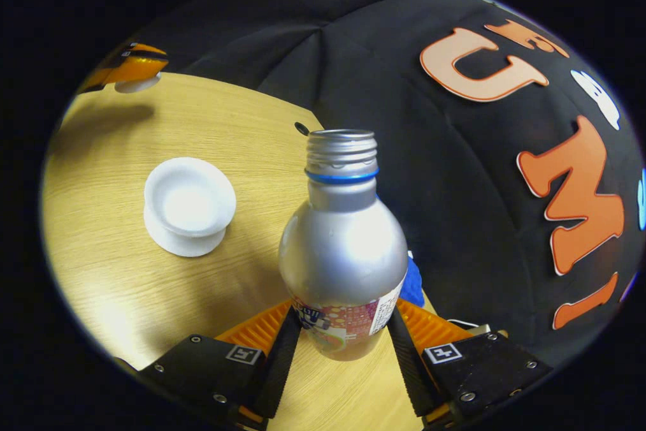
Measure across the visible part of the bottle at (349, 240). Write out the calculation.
Physical size ≈ 5.7 cm
Edges: (279, 262), (399, 225)
Size in pixels = √((399 - 279)² + (262 - 225)²) = 126 px
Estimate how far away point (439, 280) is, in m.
0.472
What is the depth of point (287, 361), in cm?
8.3
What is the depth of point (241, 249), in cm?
22.0
